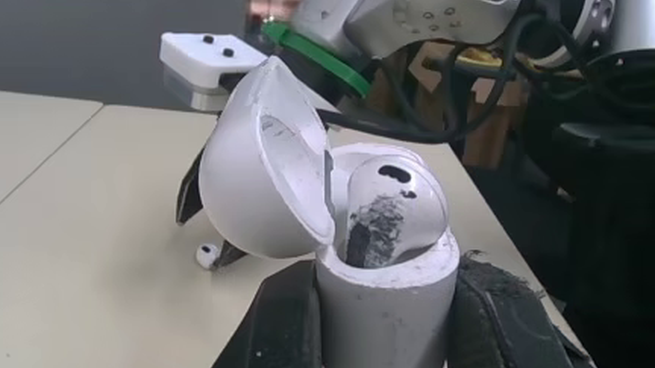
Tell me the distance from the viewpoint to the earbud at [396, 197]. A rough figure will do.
approx. 0.08 meters
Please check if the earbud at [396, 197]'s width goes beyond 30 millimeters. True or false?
false
